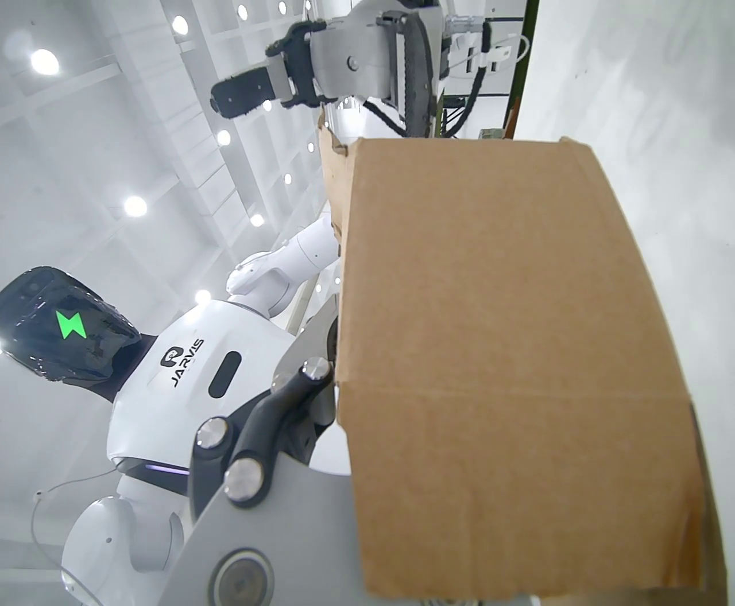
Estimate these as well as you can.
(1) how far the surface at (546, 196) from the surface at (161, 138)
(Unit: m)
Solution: ~4.969m
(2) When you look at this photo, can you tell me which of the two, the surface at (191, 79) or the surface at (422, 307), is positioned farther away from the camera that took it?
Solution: the surface at (191, 79)
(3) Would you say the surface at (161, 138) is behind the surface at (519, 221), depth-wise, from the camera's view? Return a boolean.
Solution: true
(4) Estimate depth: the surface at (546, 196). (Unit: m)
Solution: ~0.077m
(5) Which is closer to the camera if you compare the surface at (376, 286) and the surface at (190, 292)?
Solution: the surface at (376, 286)
